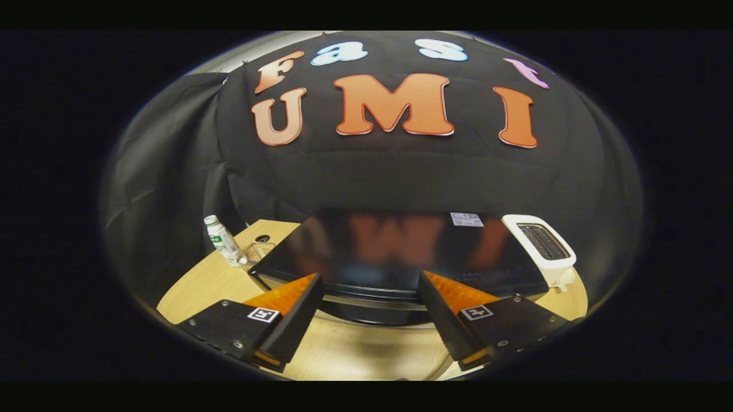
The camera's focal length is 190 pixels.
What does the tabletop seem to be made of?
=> It looks like pale wood or a wood-effect laminate.
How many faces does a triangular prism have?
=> Five faces
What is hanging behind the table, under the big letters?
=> It looks like a black cloth backdrop.
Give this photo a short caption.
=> A gripper faces a glossy black object on a table beneath a "Fast UMI" sign.
Depth difference? the small white bottle near (222, 239) vs. the point near (395, 257).
=> 6.9 inches
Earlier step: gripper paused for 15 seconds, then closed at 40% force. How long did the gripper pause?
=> The gripper paused for 15 seconds.
